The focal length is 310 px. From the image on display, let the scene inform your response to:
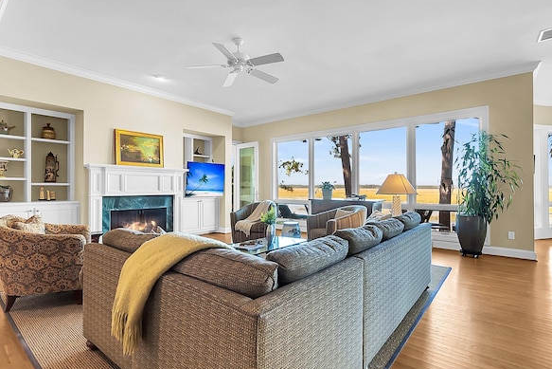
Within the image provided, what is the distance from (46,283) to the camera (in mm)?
2630

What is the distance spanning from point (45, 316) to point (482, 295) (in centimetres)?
405

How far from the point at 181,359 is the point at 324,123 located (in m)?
6.20

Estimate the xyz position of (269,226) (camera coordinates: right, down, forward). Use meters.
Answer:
(-0.08, 0.50, 3.72)

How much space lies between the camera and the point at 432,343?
7.28 ft

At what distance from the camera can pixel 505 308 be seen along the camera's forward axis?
2847 millimetres

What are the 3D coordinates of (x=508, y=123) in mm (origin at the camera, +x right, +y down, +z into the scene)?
(3488, -911, 4747)

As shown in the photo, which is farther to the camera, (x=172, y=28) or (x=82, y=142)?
(x=82, y=142)

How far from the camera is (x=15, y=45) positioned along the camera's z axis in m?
3.66

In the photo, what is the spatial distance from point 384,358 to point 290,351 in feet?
3.96

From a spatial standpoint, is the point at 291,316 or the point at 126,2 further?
the point at 126,2

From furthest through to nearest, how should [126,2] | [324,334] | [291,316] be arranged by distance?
1. [126,2]
2. [324,334]
3. [291,316]

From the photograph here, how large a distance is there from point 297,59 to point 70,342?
3911 millimetres

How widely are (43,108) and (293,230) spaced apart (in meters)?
4.18

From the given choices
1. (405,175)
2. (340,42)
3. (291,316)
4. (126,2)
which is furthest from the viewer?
(405,175)

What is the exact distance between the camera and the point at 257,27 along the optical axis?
10.9 feet

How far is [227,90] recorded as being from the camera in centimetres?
555

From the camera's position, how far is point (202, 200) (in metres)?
6.77

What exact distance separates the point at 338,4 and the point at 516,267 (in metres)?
4.00

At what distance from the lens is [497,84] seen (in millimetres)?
4819

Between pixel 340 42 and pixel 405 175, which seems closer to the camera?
pixel 340 42

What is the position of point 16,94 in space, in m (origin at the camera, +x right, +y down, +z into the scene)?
(-3.44, -1.19, 3.96)

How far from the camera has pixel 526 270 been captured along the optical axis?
4.07 metres
